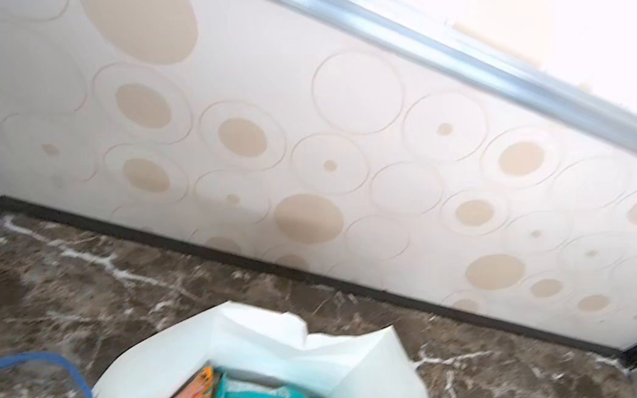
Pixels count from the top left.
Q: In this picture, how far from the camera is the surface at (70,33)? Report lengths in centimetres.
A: 47.4 centimeters, roughly.
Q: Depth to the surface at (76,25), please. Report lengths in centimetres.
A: The surface at (76,25) sits about 46.7 centimeters away.
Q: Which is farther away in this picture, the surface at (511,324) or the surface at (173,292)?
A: The farther one is the surface at (511,324).
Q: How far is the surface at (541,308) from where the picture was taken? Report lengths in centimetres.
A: Roughly 72.7 centimeters.
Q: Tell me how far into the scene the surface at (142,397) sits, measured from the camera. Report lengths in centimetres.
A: Around 35.5 centimeters.
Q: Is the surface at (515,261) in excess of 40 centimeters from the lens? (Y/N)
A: Y
